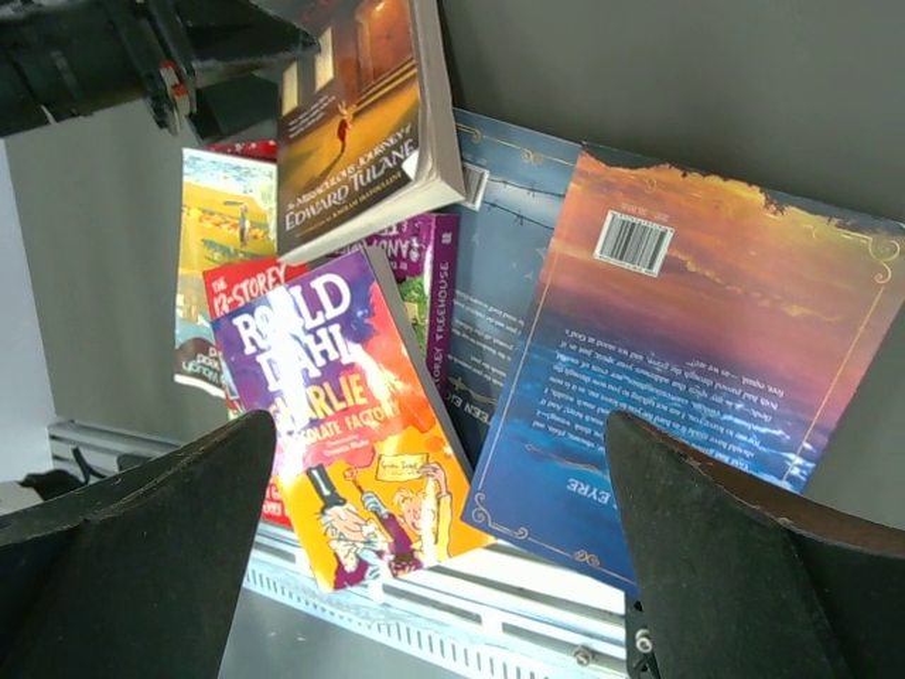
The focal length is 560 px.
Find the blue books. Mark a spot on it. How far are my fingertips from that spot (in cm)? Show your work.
Where the fingertips would meet: pixel (438, 419), depth ≈ 14.9 cm
Blue books: pixel (693, 354), depth ≈ 25.8 cm
Forward = object depth − fingertip depth = 25.8 − 14.9 = 10.9 cm
Right of the fingertips ≈ 11.6 cm
Down from the fingertips ≈ -1.5 cm
Distance = √(forward² + right² + down²) = √(10.9² + 11.6² + (-1.5)²) = 16.0 cm
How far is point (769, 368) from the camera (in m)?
0.245
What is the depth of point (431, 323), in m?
0.325
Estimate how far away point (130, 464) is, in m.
0.665
